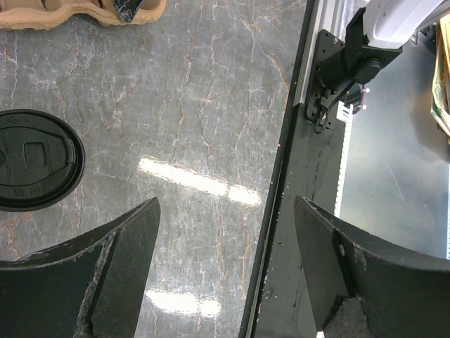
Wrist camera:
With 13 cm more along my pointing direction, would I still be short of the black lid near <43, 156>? no
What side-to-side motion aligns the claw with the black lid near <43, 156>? I'd say 15.3 cm to the left.
